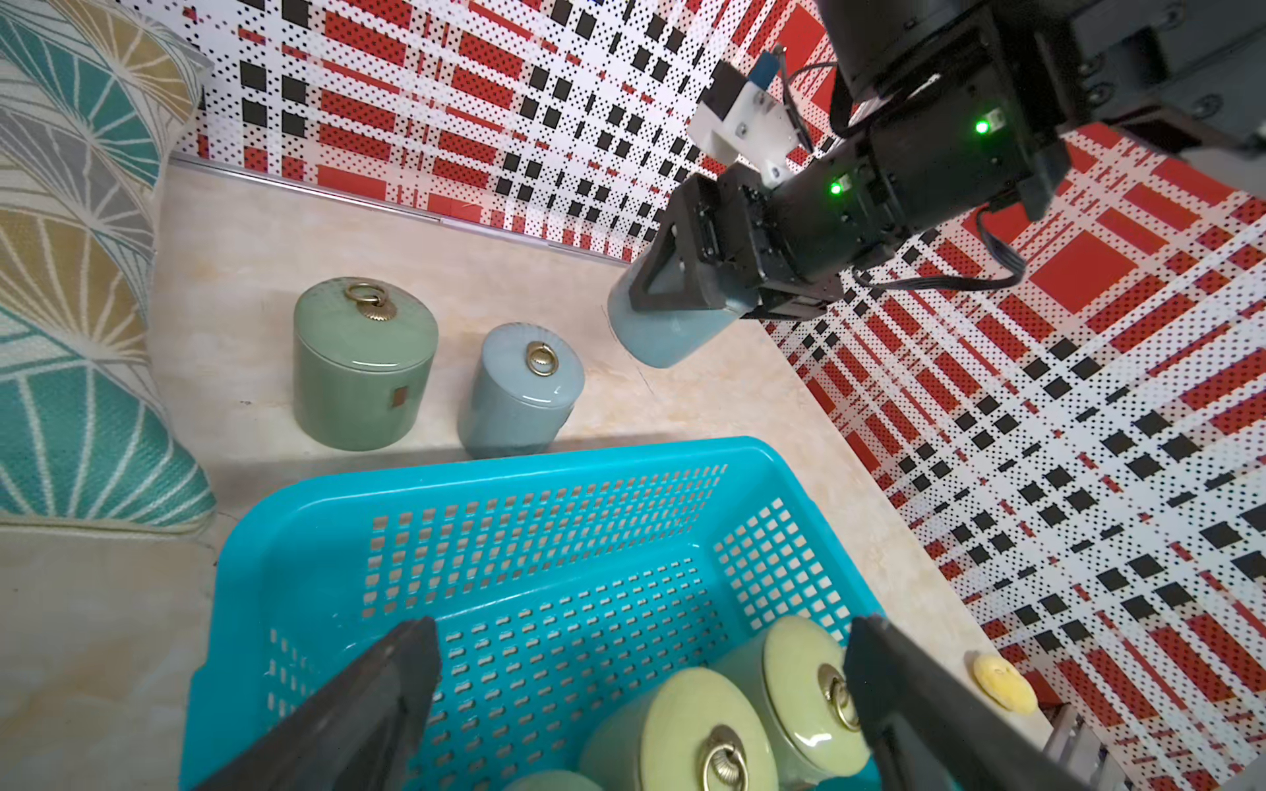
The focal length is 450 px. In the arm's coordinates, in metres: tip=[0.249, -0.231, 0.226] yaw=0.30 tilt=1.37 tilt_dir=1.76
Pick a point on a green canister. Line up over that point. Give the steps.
Green canister: at (784, 668)
Going straight down, the gripper lands: below the image
Offset right in the image ≈ 0.168 m
Offset up in the image ≈ 0.063 m
Image right, in the arm's axes = (cos(yaw), sin(yaw)) = (cos(0.30), sin(0.30)) = (0.955, 0.296)
Image up, in the arm's axes = (-sin(yaw), cos(yaw)) = (-0.296, 0.955)
Move = offset right * image right + offset up * image up = 0.168 * (0.955, 0.296) + 0.063 * (-0.296, 0.955) = (0.142, 0.110) m
Target = tip + move = (0.249, -0.231) + (0.142, 0.110) = (0.391, -0.121) m
Distance to move = sqrt(0.142^2 + 0.110^2) = 0.180 m
Lined up to begin with (within 0.02 m)? 0.180 >= 0.02, so no
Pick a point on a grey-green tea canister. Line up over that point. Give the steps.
Grey-green tea canister: at (366, 331)
Going straight down, the gripper lands: below the image
Offset right in the image ≈ -0.123 m
Offset up in the image ≈ 0.193 m
Image right, in the arm's axes = (cos(yaw), sin(yaw)) = (cos(0.30), sin(0.30)) = (0.955, 0.296)
Image up, in the arm's axes = (-sin(yaw), cos(yaw)) = (-0.296, 0.955)
Move = offset right * image right + offset up * image up = -0.123 * (0.955, 0.296) + 0.193 * (-0.296, 0.955) = (-0.175, 0.148) m
Target = tip + move = (0.249, -0.231) + (-0.175, 0.148) = (0.074, -0.083) m
Distance to move = sqrt((-0.175)^2 + 0.148^2) = 0.229 m
Lined up to begin with (within 0.02 m)? 0.229 >= 0.02, so no
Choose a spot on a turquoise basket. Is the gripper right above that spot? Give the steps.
Turquoise basket: at (591, 569)
Going straight down, the gripper lands: below the image
Offset right in the image ≈ 0.072 m
Offset up in the image ≈ 0.138 m
Image right, in the arm's axes = (cos(yaw), sin(yaw)) = (cos(0.30), sin(0.30)) = (0.955, 0.296)
Image up, in the arm's axes = (-sin(yaw), cos(yaw)) = (-0.296, 0.955)
Move = offset right * image right + offset up * image up = 0.072 * (0.955, 0.296) + 0.138 * (-0.296, 0.955) = (0.028, 0.153) m
Target = tip + move = (0.249, -0.231) + (0.028, 0.153) = (0.277, -0.078) m
Distance to move = sqrt(0.028^2 + 0.153^2) = 0.156 m
Lined up (within 0.02 m)? 0.156 >= 0.02, so no
